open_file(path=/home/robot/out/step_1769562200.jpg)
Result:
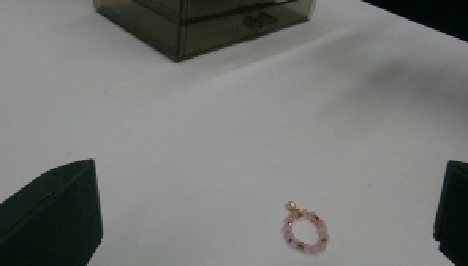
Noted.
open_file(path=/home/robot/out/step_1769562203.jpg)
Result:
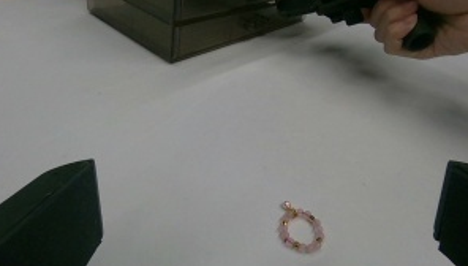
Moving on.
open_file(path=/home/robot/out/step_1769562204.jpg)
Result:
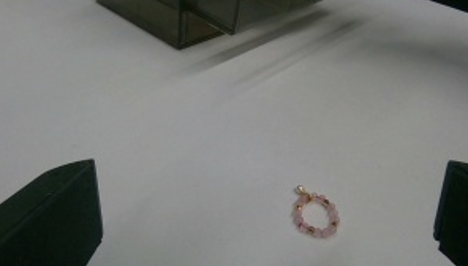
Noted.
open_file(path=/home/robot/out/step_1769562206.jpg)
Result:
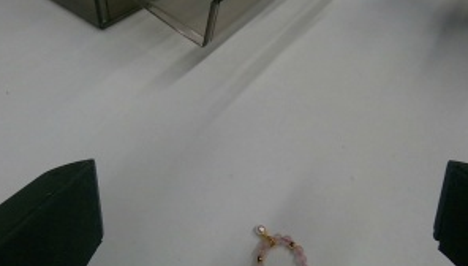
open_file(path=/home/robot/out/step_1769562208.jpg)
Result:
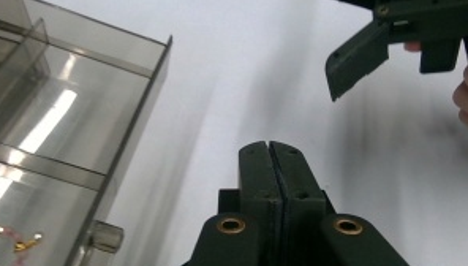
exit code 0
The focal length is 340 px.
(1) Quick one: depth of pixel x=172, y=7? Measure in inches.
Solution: 11.1
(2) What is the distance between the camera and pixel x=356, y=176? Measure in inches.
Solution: 8.7
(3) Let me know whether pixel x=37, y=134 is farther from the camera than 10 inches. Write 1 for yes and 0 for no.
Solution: 0
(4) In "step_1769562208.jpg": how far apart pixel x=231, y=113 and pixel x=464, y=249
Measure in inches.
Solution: 6.6
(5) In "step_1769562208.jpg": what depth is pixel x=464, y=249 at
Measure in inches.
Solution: 8.1
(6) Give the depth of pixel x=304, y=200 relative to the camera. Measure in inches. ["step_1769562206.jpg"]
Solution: 7.2
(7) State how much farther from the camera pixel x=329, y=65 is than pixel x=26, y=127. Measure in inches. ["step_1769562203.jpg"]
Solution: 6.0
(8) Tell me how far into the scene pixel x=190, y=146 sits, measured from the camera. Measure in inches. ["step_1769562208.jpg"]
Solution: 8.3
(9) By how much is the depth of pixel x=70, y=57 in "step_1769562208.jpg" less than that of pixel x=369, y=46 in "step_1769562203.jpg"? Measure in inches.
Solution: 8.1
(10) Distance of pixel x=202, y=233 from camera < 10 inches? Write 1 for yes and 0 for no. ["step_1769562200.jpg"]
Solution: 1
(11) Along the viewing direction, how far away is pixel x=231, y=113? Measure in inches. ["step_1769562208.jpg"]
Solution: 9.1
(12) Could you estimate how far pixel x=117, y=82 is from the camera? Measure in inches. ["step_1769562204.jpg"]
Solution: 10.3
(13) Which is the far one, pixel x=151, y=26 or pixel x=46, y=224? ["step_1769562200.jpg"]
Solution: pixel x=151, y=26
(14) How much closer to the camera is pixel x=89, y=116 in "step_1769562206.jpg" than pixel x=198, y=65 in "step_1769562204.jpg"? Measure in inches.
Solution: 3.9
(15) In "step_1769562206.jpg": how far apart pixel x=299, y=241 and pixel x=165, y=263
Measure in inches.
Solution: 2.6
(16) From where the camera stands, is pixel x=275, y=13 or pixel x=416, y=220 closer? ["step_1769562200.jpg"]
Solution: pixel x=416, y=220
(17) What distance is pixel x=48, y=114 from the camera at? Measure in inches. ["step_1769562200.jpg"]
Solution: 9.2
